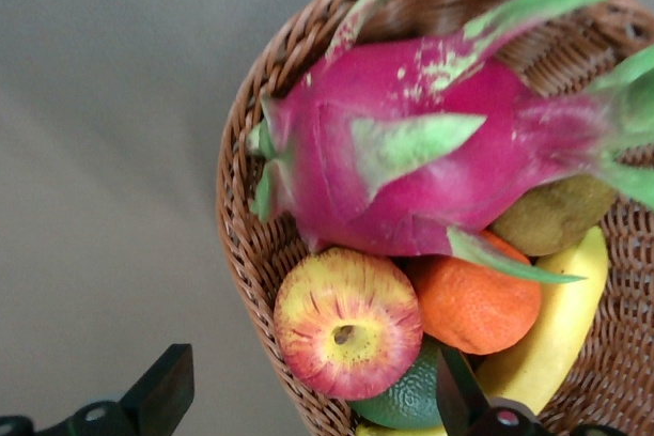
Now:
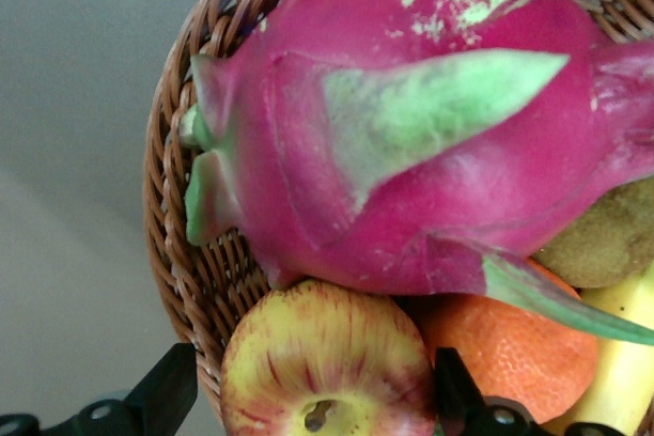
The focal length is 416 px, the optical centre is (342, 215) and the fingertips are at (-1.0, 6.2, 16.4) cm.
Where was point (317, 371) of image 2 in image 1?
[343, 304]
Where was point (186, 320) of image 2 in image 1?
[243, 276]
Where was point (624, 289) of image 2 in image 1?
[565, 256]
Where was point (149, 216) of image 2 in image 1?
[220, 202]
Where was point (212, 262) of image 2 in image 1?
[262, 236]
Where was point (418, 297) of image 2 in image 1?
[409, 257]
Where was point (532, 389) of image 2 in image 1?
[490, 324]
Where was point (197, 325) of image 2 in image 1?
[253, 280]
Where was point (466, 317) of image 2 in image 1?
[444, 274]
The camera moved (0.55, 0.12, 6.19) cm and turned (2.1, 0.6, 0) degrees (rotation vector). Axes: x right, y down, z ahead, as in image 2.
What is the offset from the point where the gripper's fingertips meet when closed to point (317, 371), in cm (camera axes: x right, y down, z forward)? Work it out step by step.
In image 1: (343, 304)
Lens distortion: small
Without the rotation = (343, 304) rotated by (-2.1, -0.6, 0) degrees = (339, 320)
Parallax in y = 320 − 371 = -51 px
Pixels from centre = 320 − 215 = 105 px
Depth = (focal length × move down − pixels from centre × move ahead) / parallax = (416 × 0.12 − 105 × 6.19) / (-51) = (49.92 − 649.95) / (-51) = -600.03 / (-51) = 11.8 cm
Right of the camera = (x − centre x) × depth / focal length = (317 − 342) × 11.8 / 416 = -0.7 cm
Down from the camera = (y − centre y) × depth / focal length = (371 − 215) × 11.8 / 416 = 4.4 cm
Offset = (right, down, depth) − fingertips = (-0.7, 4.4, 11.8) − (-1.0, 6.2, 16.4) = (0.3, -1.8, -4.6) cm
Between the fingers? no
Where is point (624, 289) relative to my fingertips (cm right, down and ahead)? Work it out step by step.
In image 1: (565, 256)
Lens distortion: small
Without the rotation = (565, 256) rotated by (-2.1, -0.6, 0) degrees = (560, 271)
Parallax in x = 560 − 624 = -64 px
Pixels from centre = 560 − 342 = 218 px
Depth = (focal length × move right − pixels from centre × move ahead) / parallax = (416 × 0.55 − 218 × 6.19) / (-64) = (228.8 − 1349.42) / (-64) = -1120.62 / (-64) = 17.5 cm
Right of the camera ≈ 12.0 cm
Down from the camera ≈ 3.2 cm
Offset = (right, down, depth) − fingertips = (12.0, 3.2, 17.5) − (-1.0, 6.2, 16.4) = (13.0, -3.0, 1.1) cm
Between the fingers? no
